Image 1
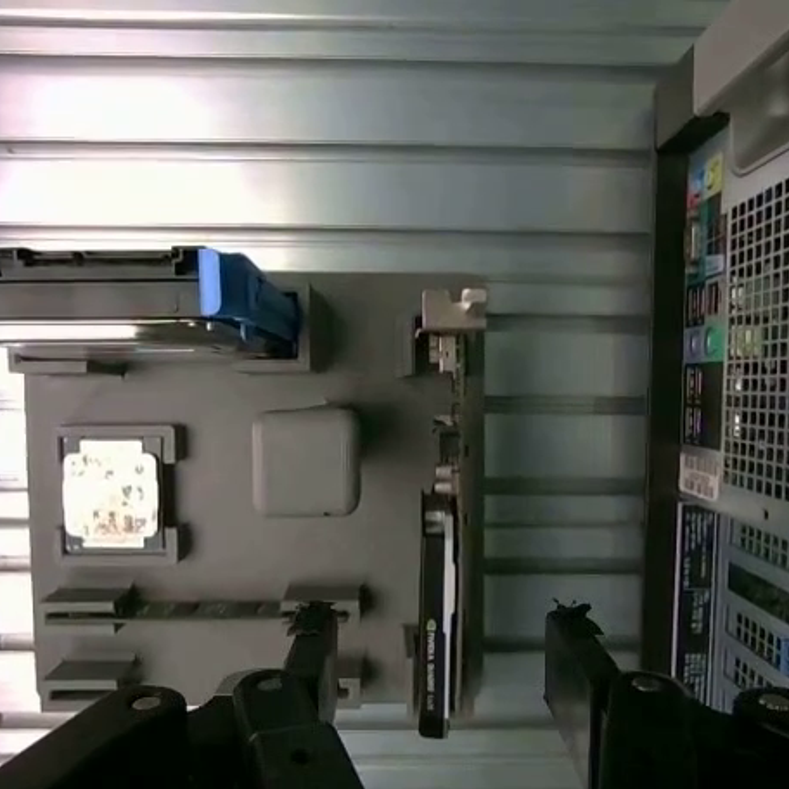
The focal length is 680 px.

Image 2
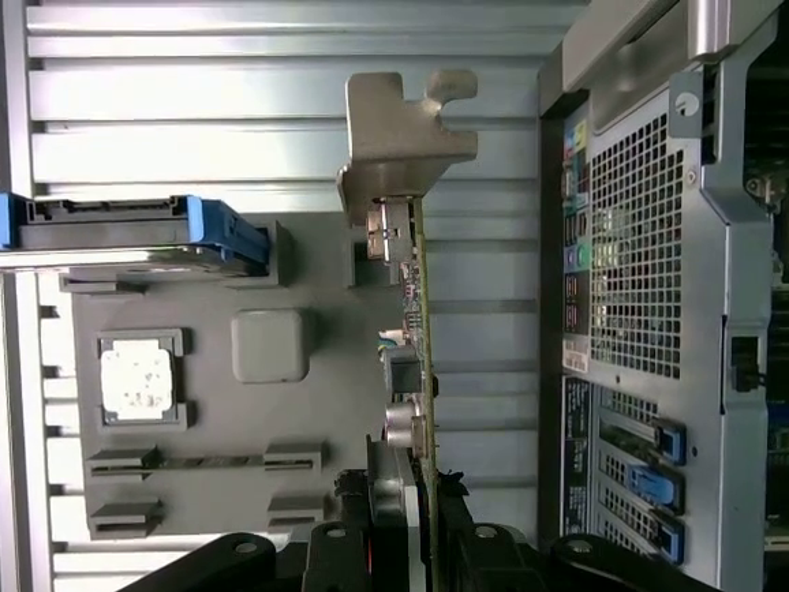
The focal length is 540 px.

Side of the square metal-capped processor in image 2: left.
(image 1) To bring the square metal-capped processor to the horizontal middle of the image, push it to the right.
